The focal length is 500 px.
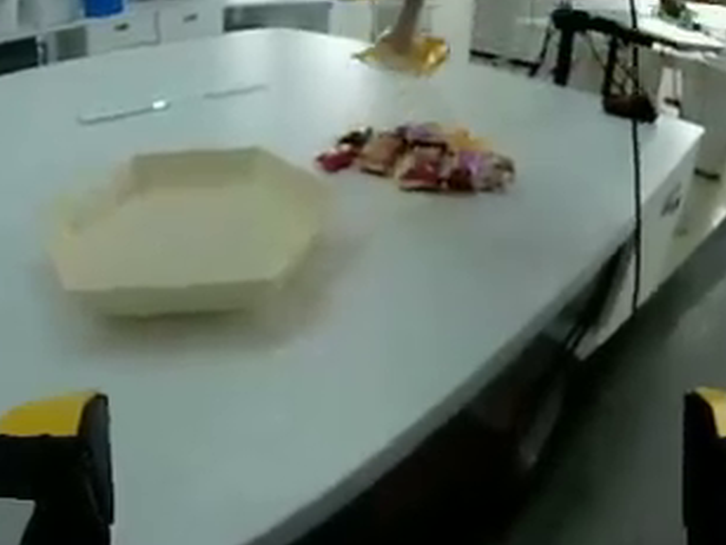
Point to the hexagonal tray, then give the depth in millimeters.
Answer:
(194, 227), 347 millimeters

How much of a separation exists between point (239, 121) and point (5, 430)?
53.9 centimetres

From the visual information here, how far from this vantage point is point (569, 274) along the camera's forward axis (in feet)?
1.048

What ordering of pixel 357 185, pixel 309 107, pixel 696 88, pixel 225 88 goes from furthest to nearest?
pixel 696 88, pixel 225 88, pixel 309 107, pixel 357 185

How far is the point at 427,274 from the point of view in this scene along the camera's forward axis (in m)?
0.320

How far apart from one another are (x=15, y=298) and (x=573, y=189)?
1.536ft

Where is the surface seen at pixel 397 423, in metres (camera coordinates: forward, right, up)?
(0.219, 0.015, -0.069)

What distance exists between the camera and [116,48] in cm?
209.9

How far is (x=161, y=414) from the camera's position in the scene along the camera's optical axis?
215 mm

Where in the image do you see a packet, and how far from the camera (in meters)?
[413,55], 0.338 meters

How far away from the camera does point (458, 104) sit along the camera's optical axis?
2.189ft

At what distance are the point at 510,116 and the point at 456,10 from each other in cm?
417.5

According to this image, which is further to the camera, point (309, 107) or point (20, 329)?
point (309, 107)

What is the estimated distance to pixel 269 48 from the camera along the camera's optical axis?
3.359 ft

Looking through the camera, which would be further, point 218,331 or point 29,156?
point 29,156

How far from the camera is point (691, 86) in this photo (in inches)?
78.90

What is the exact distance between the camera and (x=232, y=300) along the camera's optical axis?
261mm

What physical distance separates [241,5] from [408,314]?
2868mm

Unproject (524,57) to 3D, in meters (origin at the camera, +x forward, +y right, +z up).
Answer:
(4.474, 1.625, 2.120)
